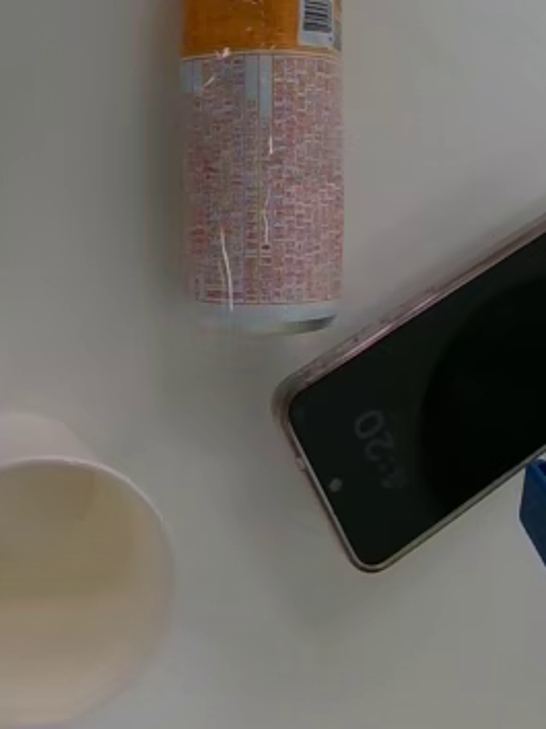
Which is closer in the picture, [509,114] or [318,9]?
[318,9]

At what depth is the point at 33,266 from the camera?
0.887ft

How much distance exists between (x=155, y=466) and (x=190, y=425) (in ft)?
0.064

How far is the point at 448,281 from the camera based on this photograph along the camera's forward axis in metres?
0.291

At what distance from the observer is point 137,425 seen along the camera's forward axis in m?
0.295

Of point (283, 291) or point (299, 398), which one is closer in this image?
point (283, 291)

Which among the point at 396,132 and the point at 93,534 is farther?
the point at 396,132

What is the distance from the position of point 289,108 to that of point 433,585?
0.709 feet

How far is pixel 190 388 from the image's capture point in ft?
0.985

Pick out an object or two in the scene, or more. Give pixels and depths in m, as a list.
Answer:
- can (262, 145): 0.240 m
- small cream paper cup (36, 596): 0.266 m

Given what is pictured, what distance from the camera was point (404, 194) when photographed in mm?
318

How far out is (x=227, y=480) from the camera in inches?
12.32

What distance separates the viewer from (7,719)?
0.213 m

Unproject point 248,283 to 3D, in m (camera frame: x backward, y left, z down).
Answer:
(-0.248, 0.008, -0.025)

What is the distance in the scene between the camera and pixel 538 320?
0.306m

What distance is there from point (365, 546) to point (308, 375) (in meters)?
0.066

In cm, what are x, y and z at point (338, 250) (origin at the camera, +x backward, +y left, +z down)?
(-26.5, -2.2, -3.8)
